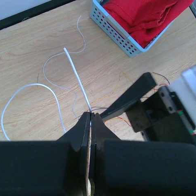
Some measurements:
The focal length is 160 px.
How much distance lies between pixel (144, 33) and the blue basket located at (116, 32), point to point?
8.2 centimeters.
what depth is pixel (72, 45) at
47.8 centimeters.
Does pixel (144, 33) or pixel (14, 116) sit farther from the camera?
Pixel (144, 33).
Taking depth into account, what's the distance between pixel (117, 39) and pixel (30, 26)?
25.8 centimeters.
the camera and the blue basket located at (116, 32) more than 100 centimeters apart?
Nope.
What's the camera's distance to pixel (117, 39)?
49.6 centimeters.
